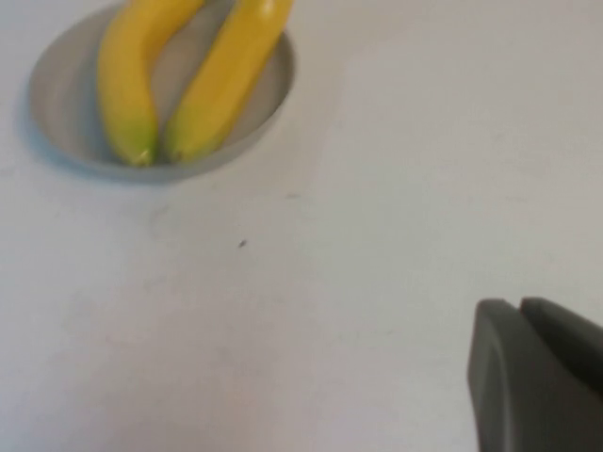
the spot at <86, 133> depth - 38.6 cm.
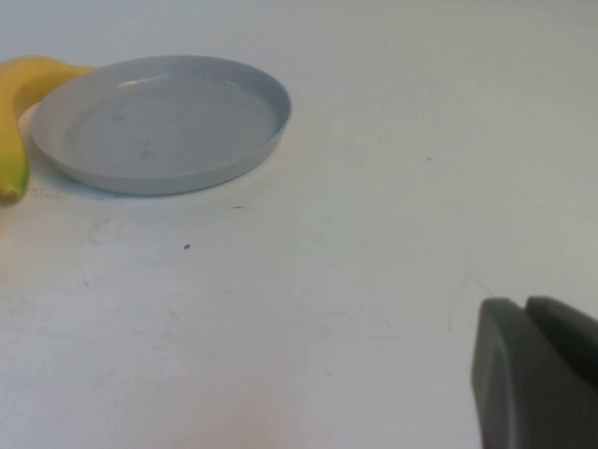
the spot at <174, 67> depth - 50.1 cm.
